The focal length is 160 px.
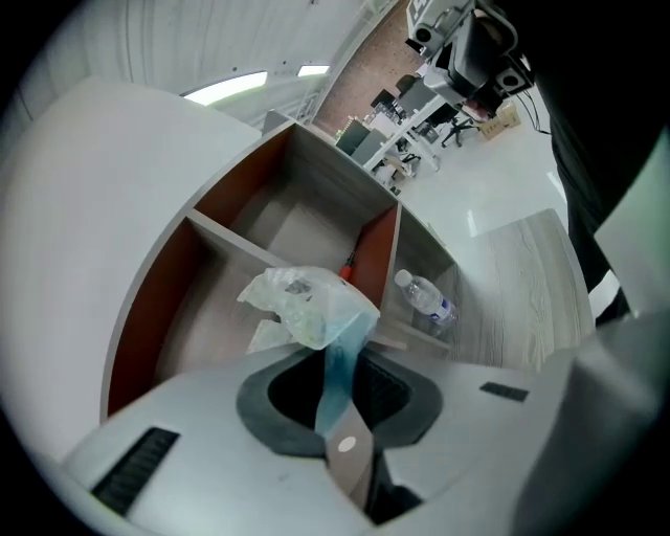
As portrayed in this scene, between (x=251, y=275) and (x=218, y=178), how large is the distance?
0.541 feet

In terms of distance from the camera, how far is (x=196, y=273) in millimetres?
215

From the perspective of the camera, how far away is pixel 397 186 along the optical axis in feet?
9.382

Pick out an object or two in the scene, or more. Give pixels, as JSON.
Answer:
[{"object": "pack", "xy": [309, 305]}]

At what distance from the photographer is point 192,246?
16.6cm

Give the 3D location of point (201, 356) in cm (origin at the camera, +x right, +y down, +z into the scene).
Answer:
(-21.8, 14.9, 18.9)

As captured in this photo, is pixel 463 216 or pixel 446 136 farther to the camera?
pixel 446 136

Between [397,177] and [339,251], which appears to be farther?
[397,177]

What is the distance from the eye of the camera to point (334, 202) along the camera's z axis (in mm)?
389

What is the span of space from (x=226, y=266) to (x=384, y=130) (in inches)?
117.84

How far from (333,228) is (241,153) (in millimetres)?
250

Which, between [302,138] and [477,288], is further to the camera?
[477,288]

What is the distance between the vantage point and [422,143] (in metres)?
2.217

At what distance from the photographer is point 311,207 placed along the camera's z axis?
1.187 ft

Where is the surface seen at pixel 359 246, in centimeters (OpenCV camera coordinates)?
(5.8, -4.5, 37.8)

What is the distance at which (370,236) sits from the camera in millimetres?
361

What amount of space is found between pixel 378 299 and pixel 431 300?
150 millimetres

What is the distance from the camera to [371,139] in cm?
192.2
